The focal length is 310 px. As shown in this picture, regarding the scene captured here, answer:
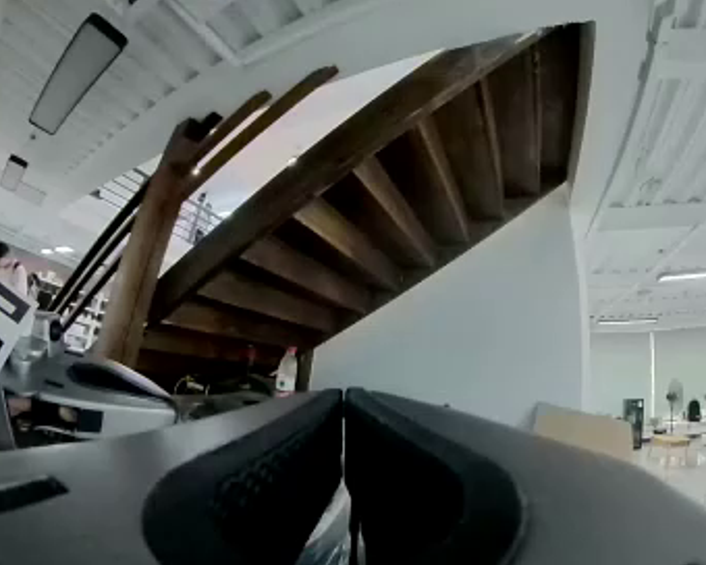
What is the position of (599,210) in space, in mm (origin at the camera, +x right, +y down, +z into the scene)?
(1693, -445, 1798)

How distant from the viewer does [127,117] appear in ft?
5.84

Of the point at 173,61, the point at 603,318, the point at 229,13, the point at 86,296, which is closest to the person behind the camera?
the point at 229,13

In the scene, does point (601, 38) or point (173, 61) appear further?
point (173, 61)

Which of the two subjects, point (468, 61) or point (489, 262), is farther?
point (489, 262)

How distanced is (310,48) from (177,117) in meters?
1.02

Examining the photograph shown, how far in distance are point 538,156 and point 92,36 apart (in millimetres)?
2155

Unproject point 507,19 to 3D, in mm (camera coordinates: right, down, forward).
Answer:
(524, -852, 763)

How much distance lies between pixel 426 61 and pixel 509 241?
132.0 cm

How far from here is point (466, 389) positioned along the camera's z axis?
1.87 meters

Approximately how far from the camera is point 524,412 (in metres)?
1.71

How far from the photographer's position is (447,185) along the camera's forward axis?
1.37 m

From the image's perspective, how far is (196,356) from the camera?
1.81m

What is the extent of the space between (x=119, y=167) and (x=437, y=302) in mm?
2686

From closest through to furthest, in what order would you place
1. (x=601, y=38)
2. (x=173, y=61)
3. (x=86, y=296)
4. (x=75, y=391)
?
(x=75, y=391)
(x=601, y=38)
(x=173, y=61)
(x=86, y=296)

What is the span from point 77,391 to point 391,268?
184.3cm

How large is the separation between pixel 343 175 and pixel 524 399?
165.7cm

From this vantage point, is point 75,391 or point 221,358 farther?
point 221,358

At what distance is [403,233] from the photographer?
1.54m

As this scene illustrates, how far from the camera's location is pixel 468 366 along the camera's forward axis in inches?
74.43

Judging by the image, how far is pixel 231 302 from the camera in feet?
4.82

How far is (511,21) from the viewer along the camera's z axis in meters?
0.77

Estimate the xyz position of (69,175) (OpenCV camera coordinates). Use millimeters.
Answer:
(-3200, -1105, 2662)
